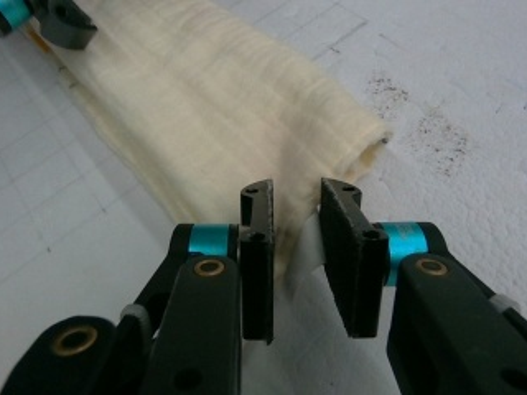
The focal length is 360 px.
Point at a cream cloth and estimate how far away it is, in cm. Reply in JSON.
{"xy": [214, 109], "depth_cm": 13.1}
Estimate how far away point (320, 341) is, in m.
0.104
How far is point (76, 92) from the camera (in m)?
0.167
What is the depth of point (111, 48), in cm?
16.3
